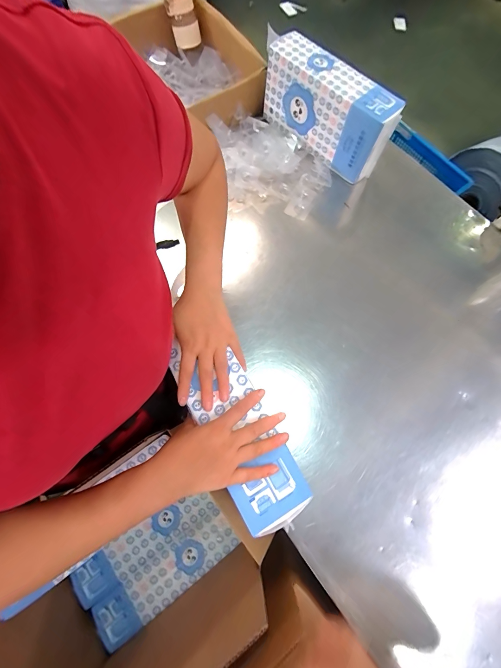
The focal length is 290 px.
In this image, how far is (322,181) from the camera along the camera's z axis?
2.295ft

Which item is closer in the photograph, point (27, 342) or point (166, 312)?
point (27, 342)

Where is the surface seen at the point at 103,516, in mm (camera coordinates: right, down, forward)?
(-141, 174, 275)

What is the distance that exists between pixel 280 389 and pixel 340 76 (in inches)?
26.41

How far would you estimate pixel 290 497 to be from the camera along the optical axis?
35.1cm

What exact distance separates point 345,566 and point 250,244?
63.1cm

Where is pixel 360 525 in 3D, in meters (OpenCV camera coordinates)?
(0.184, 0.321, 0.481)

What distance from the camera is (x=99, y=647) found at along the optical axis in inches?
20.82

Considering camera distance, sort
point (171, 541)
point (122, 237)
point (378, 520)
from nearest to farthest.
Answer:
point (122, 237)
point (378, 520)
point (171, 541)

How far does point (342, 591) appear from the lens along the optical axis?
44.9cm

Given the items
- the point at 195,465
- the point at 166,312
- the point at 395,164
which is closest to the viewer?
the point at 166,312

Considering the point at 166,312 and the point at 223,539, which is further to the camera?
the point at 223,539

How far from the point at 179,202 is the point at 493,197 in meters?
1.587

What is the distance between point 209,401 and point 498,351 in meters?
0.895

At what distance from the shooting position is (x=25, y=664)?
1.362 feet

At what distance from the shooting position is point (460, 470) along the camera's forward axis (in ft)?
1.692

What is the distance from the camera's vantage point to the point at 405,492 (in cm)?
49.4

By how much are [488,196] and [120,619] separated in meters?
1.948

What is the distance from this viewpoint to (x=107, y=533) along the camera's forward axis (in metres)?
0.274

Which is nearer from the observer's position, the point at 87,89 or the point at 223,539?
the point at 87,89

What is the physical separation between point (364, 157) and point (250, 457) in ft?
2.189

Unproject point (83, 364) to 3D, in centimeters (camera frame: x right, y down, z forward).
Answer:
(-13.2, 2.4, 22.8)

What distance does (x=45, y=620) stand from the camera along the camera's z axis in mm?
483
